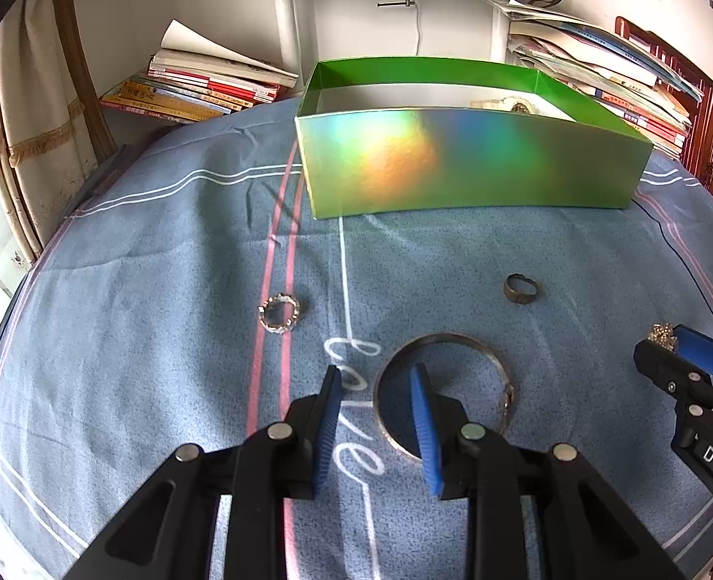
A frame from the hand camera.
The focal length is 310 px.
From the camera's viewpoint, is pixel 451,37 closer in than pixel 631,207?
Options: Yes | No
No
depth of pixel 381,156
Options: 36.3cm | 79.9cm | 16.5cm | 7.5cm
16.5cm
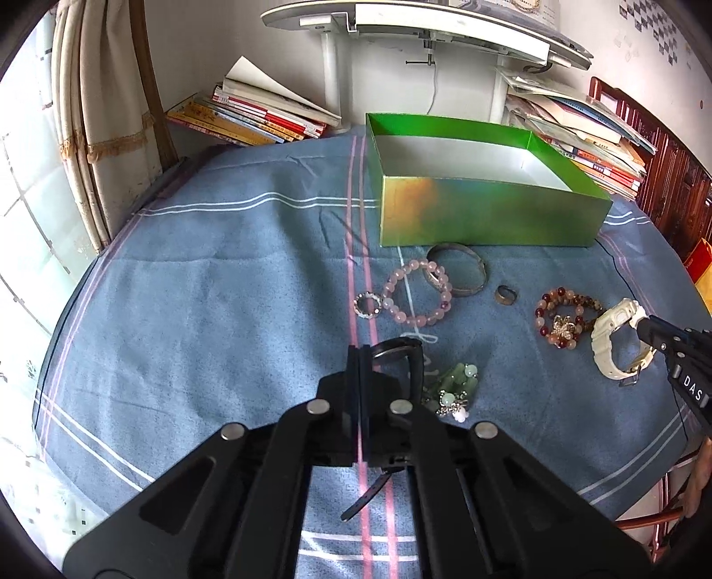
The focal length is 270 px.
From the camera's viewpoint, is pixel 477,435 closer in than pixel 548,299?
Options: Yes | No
Yes
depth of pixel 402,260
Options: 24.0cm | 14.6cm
24.0cm
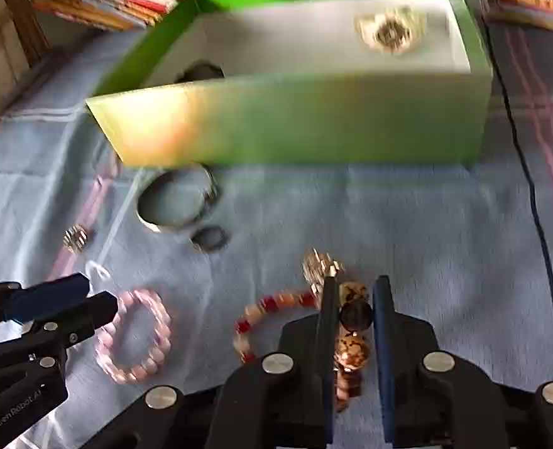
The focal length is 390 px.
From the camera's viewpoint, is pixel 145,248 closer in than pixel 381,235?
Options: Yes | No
No
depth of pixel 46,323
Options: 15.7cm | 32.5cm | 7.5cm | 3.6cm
15.7cm
